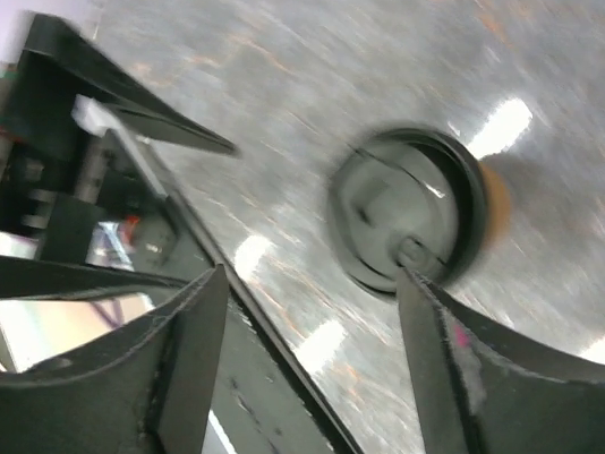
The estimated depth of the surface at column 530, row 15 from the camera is 0.254 m.
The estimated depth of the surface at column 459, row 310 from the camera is 0.102 m.
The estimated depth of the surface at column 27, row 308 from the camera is 0.818 m.
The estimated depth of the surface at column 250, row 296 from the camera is 0.430 m.
